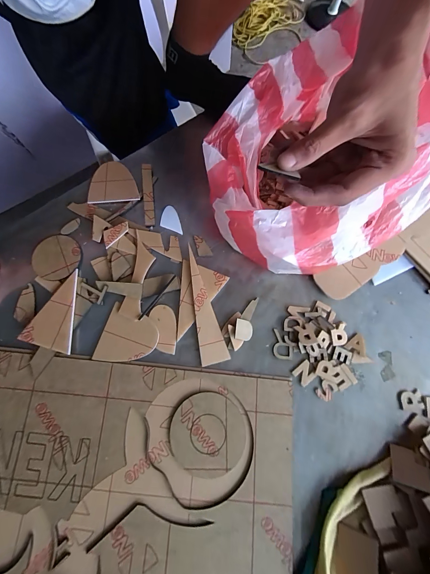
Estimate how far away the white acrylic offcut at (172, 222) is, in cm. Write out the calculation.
Endpoints: (171, 206), (171, 231)
Real size ≈ 4.0 cm
Size in pixels = 231 − 206 = 25 px
Focal length ≈ 260 px
Depth = focal length × real size ÷ size in pixels = 260 × 4.0 ÷ 25 = 41.6 cm
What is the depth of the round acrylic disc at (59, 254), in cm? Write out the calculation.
Endpoints: (31, 257), (81, 257)
Real size ≈ 7.6 cm
Size in pixels = 81 − 31 = 50 px
Depth = focal length × real size ÷ size in pixels = 260 × 7.6 ÷ 50 = 39.5 cm
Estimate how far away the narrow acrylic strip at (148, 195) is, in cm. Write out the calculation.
Endpoints: (146, 164), (150, 226)
Real size ≈ 10.2 cm
Size in pixels = √((150 − 146)² + (226 − 164)²) = 62 px
Depth = focal length × real size ÷ size in pixels = 260 × 10.2 ÷ 62 = 42.8 cm
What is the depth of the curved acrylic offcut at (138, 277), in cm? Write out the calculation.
Endpoints: (138, 231), (121, 314)
Real size ≈ 12.6 cm
Size in pixels = √((138 − 121)² + (314 − 231)²) = 85 px
Depth = focal length × real size ÷ size in pixels = 260 × 12.6 ÷ 85 = 38.5 cm
